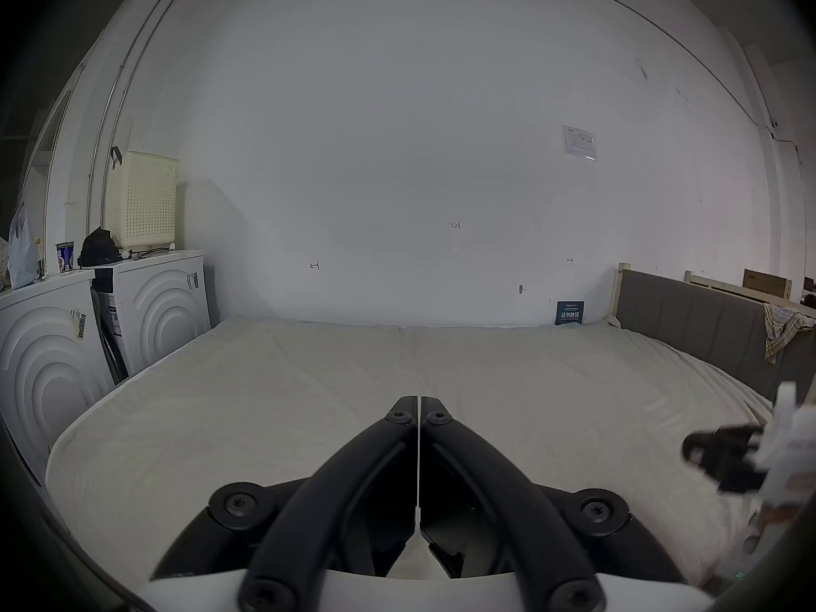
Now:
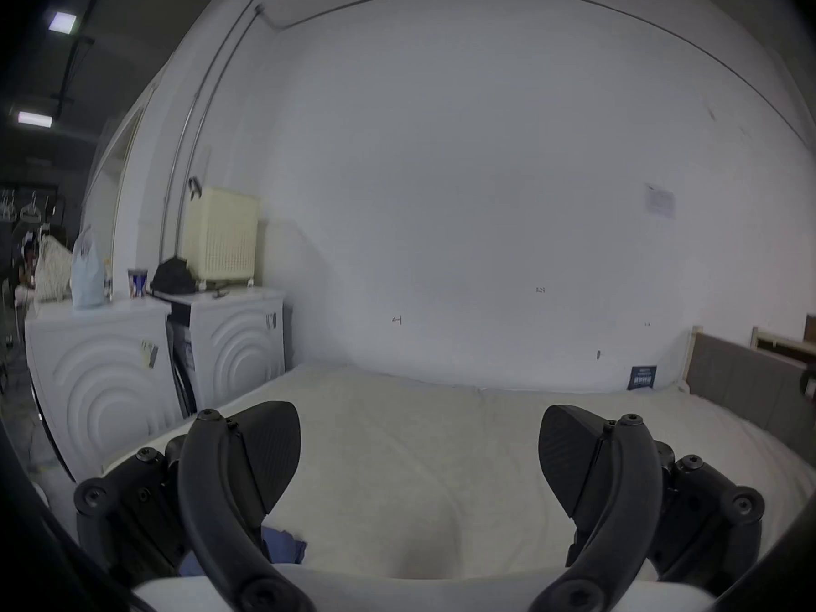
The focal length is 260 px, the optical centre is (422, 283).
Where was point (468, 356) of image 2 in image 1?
[387, 296]
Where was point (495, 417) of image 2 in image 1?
[414, 350]
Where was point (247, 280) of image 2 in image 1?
[169, 244]
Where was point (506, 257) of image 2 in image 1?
[418, 195]
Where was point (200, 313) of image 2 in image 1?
[121, 275]
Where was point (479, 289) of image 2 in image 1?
[393, 228]
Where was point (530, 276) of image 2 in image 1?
[444, 213]
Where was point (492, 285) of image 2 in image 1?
[406, 223]
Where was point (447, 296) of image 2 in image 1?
[361, 236]
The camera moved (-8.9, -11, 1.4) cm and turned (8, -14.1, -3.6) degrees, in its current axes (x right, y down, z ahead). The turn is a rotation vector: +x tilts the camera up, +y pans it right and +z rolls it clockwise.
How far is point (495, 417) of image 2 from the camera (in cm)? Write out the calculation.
In image 1: (414, 350)
Lens distortion: too large to triangulate
Depth: about 81.4 cm
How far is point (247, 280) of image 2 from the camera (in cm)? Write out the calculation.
In image 1: (169, 244)
Lens distortion: too large to triangulate
Depth: about 124.7 cm
